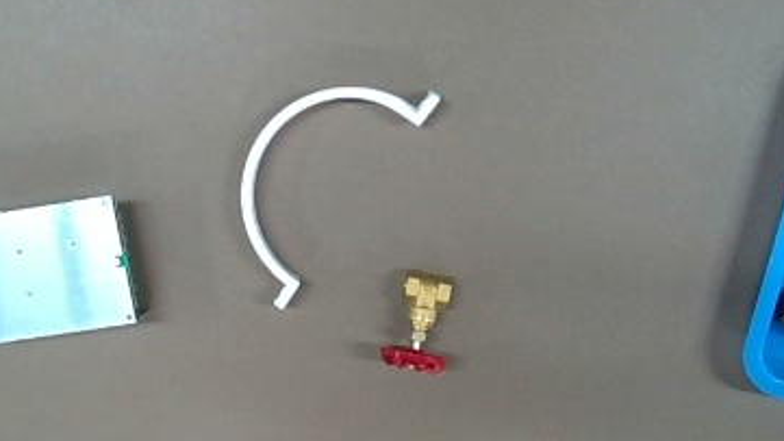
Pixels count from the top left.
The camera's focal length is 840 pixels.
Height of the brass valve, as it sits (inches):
1.1
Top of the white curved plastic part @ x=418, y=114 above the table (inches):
0.9
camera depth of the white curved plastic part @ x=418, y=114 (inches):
24.2
